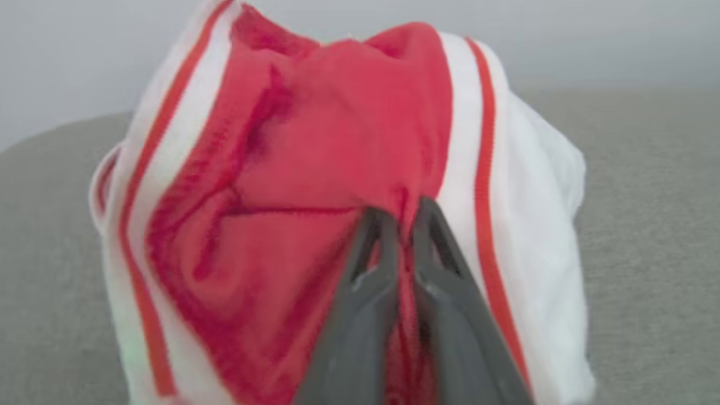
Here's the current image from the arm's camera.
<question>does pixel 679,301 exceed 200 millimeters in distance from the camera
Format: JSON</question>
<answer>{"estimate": true}</answer>
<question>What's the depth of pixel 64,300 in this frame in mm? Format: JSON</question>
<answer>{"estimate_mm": 256}</answer>
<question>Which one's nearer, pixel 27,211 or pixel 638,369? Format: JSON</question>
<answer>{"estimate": "pixel 638,369"}</answer>
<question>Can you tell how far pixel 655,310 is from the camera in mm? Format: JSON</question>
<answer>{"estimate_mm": 237}</answer>
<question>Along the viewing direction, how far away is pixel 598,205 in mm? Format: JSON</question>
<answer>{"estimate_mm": 272}</answer>
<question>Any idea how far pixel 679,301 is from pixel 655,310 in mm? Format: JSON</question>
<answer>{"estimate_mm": 16}</answer>
